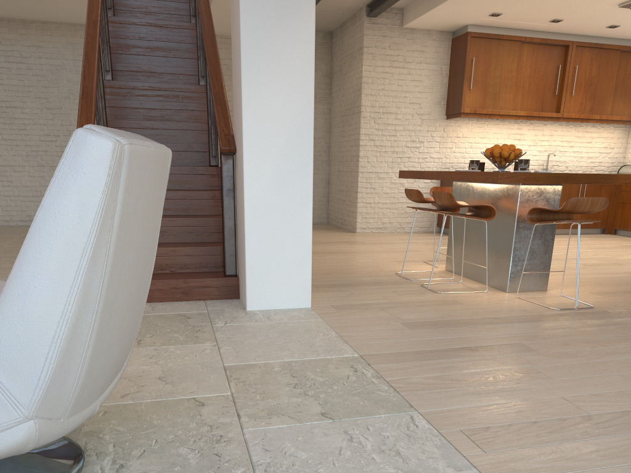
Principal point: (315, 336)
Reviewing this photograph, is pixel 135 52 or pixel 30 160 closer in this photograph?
pixel 135 52

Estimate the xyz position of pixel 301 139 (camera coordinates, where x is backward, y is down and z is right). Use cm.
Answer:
(-337, -124, -9)

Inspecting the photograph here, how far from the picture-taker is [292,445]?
1855 mm

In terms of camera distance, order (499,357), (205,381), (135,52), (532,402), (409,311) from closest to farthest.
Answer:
(532,402) < (205,381) < (499,357) < (409,311) < (135,52)

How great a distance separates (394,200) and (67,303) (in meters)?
7.43

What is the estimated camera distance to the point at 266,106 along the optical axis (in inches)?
128

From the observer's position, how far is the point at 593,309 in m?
3.80

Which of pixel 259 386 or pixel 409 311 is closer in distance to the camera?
pixel 259 386

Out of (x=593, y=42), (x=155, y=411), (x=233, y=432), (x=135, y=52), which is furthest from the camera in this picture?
(x=593, y=42)

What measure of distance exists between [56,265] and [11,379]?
27cm

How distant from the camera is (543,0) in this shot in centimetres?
619

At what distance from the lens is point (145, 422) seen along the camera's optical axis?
2.01 meters

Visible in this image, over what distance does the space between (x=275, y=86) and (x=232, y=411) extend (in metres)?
2.13

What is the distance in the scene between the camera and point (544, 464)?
1761 mm

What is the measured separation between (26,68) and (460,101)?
6227 mm

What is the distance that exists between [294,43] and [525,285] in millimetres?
2494

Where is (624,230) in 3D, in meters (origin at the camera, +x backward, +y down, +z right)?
(-8.36, -1.65, 4.81)

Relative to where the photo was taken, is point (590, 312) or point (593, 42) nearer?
point (590, 312)

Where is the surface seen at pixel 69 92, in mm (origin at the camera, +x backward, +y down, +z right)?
(-7972, -3621, -3644)

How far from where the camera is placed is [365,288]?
4.34 m

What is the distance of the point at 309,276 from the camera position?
3.64m

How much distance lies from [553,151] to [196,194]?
21.7 feet

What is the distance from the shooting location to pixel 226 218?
12.4 feet
